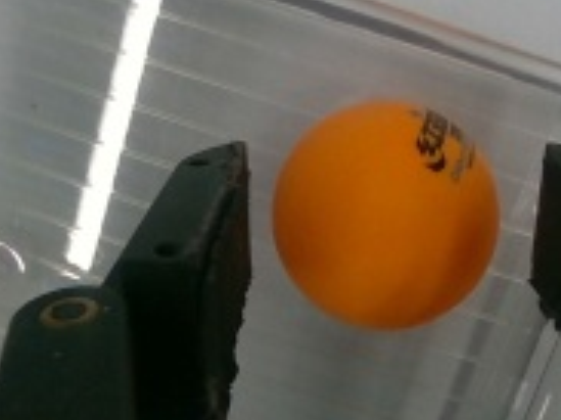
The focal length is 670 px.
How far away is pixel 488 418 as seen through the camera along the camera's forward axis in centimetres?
16.1

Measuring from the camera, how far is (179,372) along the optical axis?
7.3cm

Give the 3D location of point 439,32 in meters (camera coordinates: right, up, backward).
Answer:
(0.035, 0.039, -0.140)

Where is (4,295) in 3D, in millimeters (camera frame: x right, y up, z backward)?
(-69, -21, -176)

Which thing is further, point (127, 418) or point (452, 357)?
point (452, 357)

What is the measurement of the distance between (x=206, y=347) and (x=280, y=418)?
105 millimetres

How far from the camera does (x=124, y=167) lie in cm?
16.0

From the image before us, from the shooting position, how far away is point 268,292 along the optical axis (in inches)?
6.41

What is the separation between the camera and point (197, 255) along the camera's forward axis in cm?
7.3

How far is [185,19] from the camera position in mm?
148

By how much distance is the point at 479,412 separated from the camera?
6.34 inches

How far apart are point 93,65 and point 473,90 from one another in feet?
0.284

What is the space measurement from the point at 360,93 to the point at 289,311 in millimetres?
55

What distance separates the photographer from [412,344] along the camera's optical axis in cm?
15.9

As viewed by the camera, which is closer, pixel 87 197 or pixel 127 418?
pixel 127 418

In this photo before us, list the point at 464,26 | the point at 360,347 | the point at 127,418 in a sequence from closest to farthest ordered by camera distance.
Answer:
the point at 127,418 → the point at 464,26 → the point at 360,347

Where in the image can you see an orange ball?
[384, 213]

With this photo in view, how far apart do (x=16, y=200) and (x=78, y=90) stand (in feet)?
0.107
